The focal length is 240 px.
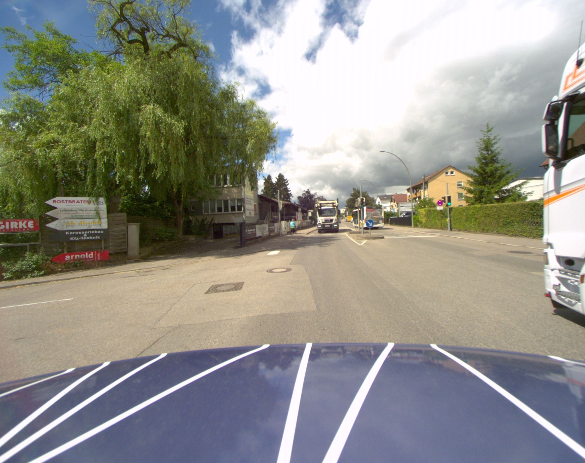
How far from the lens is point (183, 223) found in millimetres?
28020

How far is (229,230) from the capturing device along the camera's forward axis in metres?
26.3

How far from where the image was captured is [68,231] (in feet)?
35.7

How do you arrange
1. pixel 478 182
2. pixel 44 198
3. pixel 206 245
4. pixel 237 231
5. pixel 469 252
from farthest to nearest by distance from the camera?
pixel 237 231 → pixel 478 182 → pixel 206 245 → pixel 44 198 → pixel 469 252

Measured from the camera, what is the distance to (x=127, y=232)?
1189 centimetres

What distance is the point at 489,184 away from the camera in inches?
791

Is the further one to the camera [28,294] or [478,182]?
[478,182]

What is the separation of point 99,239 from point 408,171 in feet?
98.2

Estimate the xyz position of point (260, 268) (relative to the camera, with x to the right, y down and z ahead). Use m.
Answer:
(-1.09, 1.31, 8.73)

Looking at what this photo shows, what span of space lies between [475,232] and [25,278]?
81.2ft

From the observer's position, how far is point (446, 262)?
8291 millimetres

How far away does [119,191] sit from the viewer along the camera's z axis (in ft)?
40.0

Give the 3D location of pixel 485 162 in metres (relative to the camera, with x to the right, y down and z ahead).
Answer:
(17.55, -6.25, 20.40)

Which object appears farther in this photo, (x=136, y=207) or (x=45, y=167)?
(x=136, y=207)

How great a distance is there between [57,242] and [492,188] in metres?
29.0

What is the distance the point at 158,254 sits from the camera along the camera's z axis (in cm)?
1513

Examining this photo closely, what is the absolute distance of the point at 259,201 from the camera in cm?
3465

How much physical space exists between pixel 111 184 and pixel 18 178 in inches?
111

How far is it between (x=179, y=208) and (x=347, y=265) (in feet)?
64.4

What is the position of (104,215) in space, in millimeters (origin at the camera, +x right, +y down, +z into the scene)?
(-8267, -723, 11395)

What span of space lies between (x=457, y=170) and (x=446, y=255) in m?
53.3

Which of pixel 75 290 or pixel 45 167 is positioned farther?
pixel 45 167

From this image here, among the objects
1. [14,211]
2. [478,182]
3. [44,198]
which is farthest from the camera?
[478,182]
